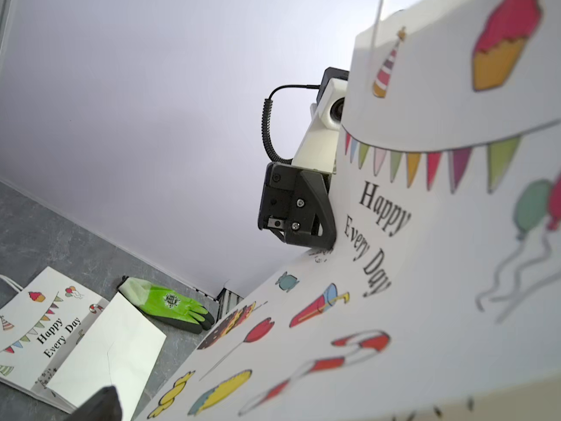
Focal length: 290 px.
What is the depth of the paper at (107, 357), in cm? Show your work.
True span ≈ 13.8 cm
Edges: (81, 339), (145, 385)
Span in the image = √((145 - 81)² + (385 - 339)²) = 79 px
Distance from the camera = focal length × true span / span in the image = 290 × 13.8 / 79 = 50.7 cm
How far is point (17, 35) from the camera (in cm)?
60.3
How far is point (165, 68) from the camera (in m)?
0.629
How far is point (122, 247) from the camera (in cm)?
78.9
